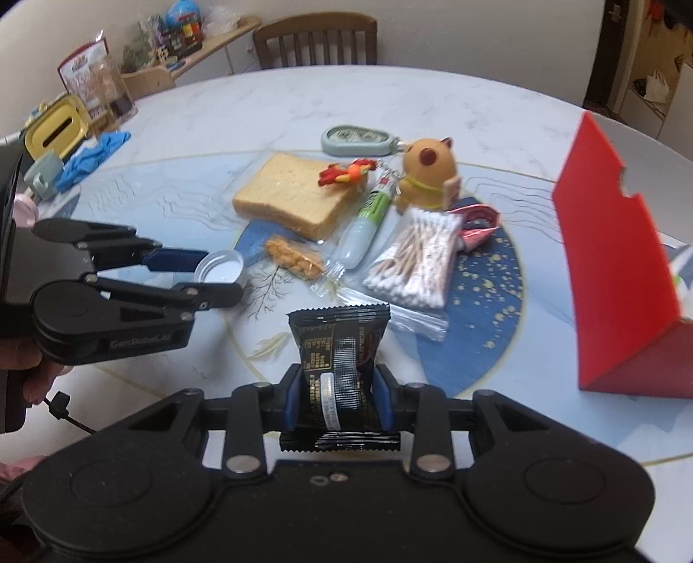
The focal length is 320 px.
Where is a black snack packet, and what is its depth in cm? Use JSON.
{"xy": [338, 360], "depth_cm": 13.3}
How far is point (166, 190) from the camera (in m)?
0.336
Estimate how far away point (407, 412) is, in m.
0.094
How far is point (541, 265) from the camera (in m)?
0.228
